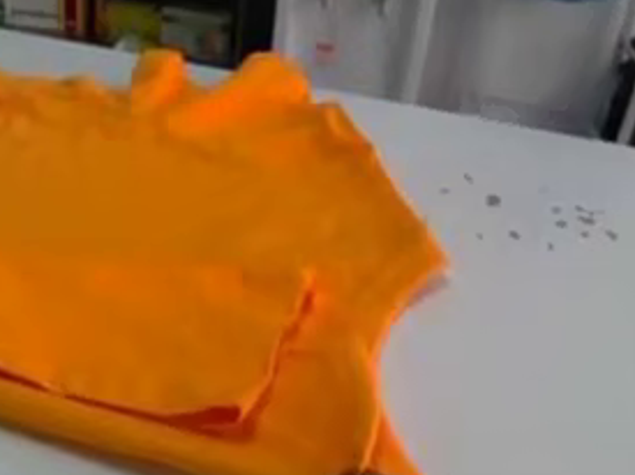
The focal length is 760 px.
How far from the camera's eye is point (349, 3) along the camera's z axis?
1.474 m

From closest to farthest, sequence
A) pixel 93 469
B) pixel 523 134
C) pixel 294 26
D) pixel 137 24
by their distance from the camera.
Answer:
pixel 93 469, pixel 523 134, pixel 294 26, pixel 137 24

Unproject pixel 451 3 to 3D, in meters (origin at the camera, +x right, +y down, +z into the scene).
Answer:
(0.305, -0.528, 1.771)

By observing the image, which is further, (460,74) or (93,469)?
(460,74)

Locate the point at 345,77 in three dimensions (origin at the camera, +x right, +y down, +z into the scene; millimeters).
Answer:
(56, -318, 1555)

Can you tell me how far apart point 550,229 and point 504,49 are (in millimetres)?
1483

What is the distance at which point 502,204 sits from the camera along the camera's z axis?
1.478 ft

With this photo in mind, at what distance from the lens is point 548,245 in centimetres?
41.2

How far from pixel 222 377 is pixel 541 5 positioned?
1689 millimetres

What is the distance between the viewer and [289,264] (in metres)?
0.351

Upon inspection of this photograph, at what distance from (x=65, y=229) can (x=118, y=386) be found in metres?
0.120

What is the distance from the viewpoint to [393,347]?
30.9cm

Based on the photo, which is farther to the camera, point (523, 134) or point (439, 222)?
point (523, 134)

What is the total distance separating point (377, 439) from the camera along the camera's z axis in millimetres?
252

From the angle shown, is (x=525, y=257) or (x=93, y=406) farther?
(x=525, y=257)

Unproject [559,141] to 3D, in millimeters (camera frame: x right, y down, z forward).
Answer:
(178, -69, 563)

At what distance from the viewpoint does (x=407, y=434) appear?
0.862 ft

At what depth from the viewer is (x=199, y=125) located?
1.558 ft

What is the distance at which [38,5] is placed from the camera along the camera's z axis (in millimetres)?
1791

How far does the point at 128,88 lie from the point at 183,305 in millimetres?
242

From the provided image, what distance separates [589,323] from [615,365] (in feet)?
0.098

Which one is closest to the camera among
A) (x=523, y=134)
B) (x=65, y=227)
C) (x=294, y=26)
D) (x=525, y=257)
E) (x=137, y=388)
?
(x=137, y=388)

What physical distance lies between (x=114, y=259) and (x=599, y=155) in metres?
0.370
